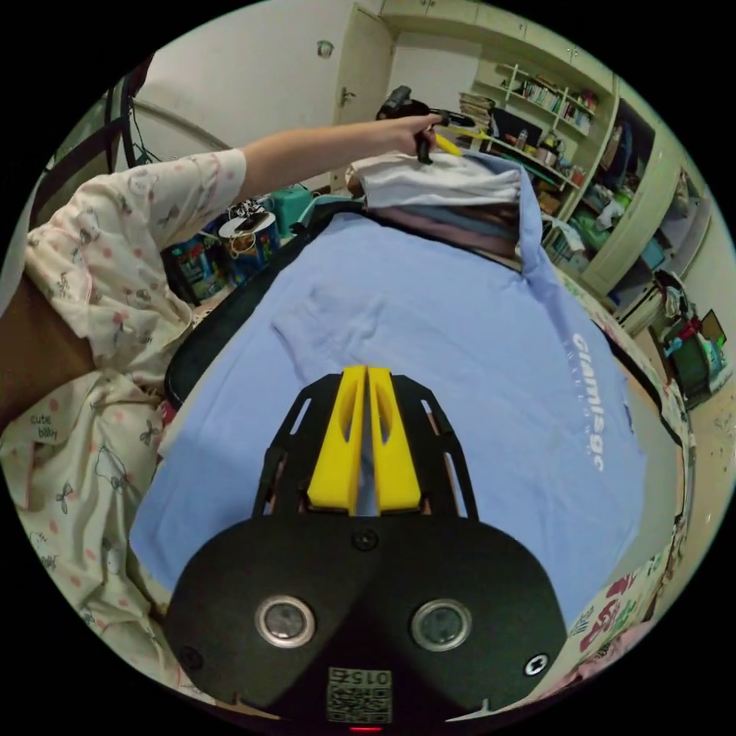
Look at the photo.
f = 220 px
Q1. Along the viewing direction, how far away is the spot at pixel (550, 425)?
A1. 32.6 centimeters

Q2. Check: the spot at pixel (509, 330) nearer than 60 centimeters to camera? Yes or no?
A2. Yes

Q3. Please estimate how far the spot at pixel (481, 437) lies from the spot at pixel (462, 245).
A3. 62.5 centimeters

